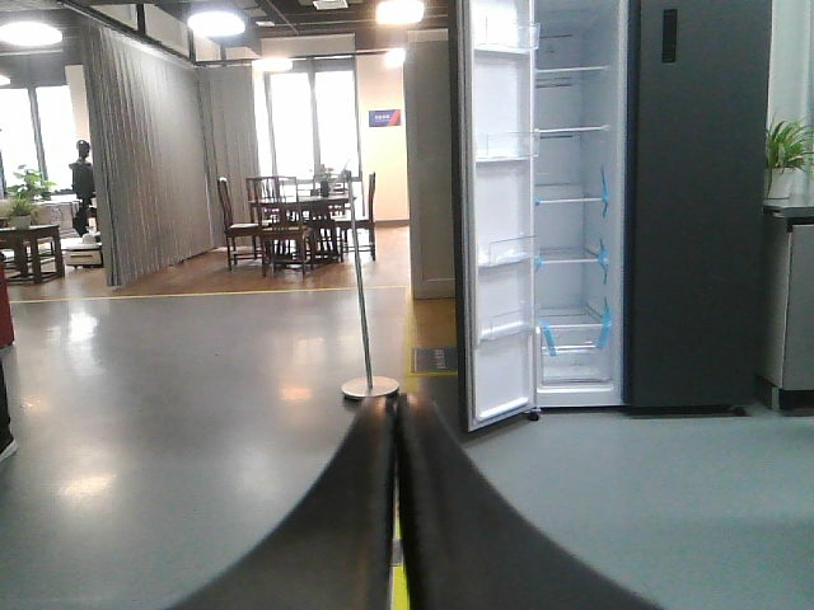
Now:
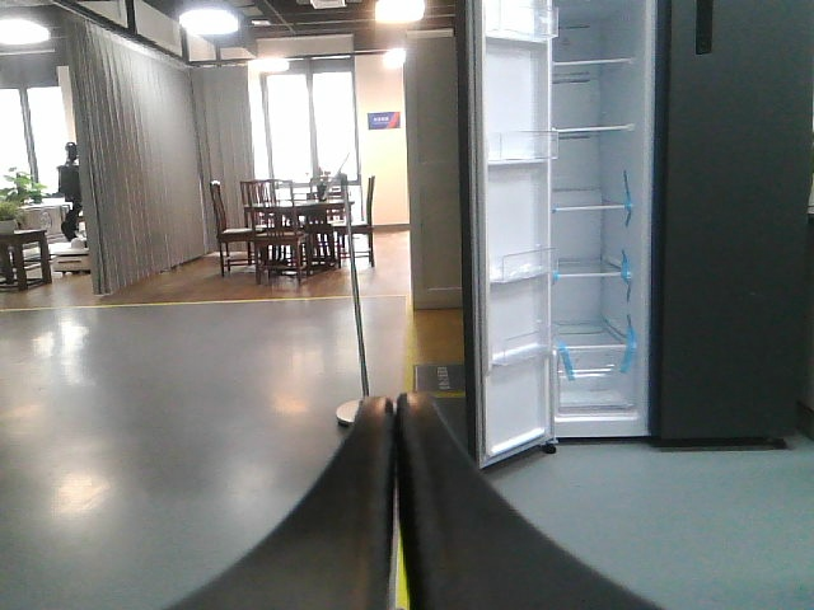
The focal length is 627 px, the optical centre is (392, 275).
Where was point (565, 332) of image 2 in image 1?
[549, 314]
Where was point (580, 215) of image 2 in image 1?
[562, 207]
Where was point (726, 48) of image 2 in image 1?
[689, 58]
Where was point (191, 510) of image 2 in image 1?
[214, 468]
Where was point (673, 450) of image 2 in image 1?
[644, 417]
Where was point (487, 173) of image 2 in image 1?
[476, 170]
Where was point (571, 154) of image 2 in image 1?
[554, 152]
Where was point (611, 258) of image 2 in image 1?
[590, 246]
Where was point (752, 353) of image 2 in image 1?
[714, 331]
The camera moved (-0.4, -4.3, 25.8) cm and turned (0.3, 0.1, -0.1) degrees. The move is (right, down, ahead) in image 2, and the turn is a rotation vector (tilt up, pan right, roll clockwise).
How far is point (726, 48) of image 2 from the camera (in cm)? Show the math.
Match in image 1: (689, 58)
Lens distortion: small
Corrected for the turn = (689, 58) rotated by (-0.3, -0.1, 0.1) degrees = (688, 62)
Disparity in x = 688 − 726 = -38 px
Pixels from centre = 688 − 392 = 296 px
Depth = (focal length × move right − pixels from centre × move ahead) / disparity = (627 × (-0.4) − 296 × 25.8) / (-38) = (-250.8 − 7636.8) / (-38) = -7887.6 / (-38) = 207.6 cm
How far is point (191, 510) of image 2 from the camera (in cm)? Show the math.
Match in image 1: (214, 468)
Lens distortion: small
Corrected for the turn = (214, 468) rotated by (-0.3, -0.1, 0.1) degrees = (212, 471)
Disparity in y = 471 − 510 = -39 px
Pixels from centre = 471 − 275 = 196 px
Depth = (focal length × move down − pixels from centre × move ahead) / disparity = (627 × (-4.3) − 196 × 25.8) / (-39) = (-2696.1 − 5056.8) / (-39) = -7752.9 / (-39) = 198.8 cm
